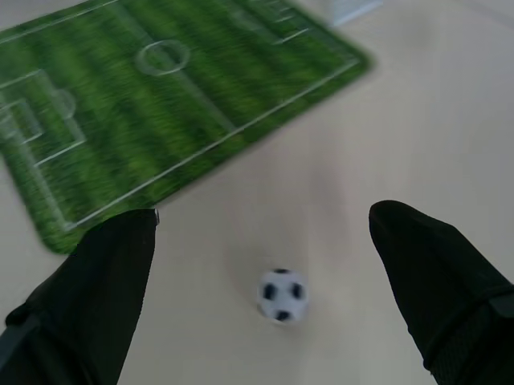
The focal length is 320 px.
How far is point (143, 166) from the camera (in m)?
0.173
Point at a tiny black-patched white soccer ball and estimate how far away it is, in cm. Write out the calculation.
Position in the image: (283, 296)
Edge pixels: (283, 269), (283, 322)
Size in pixels = 322 - 269 = 53 px
Actual size: about 2.2 cm
Distance from the camera = focal length * actual size / size in pixels = 320 * 2.2 / 53 = 13.3 cm
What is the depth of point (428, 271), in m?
0.071
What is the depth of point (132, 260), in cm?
8.1
